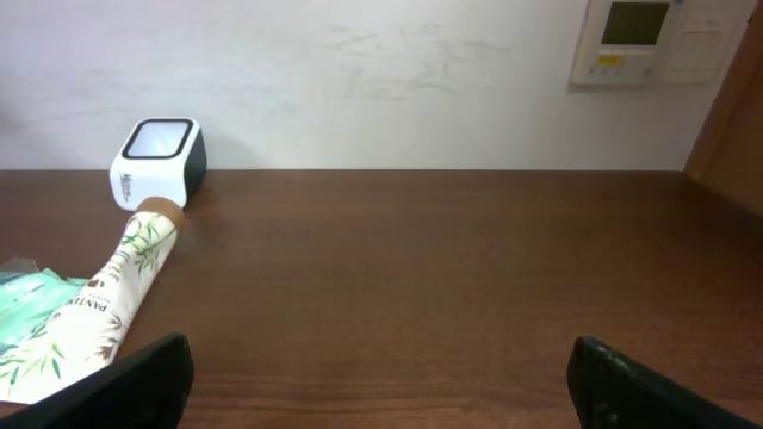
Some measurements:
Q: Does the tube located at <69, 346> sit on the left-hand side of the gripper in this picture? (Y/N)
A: Y
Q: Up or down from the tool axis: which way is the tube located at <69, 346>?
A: down
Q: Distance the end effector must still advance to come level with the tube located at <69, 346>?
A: 13.4 cm
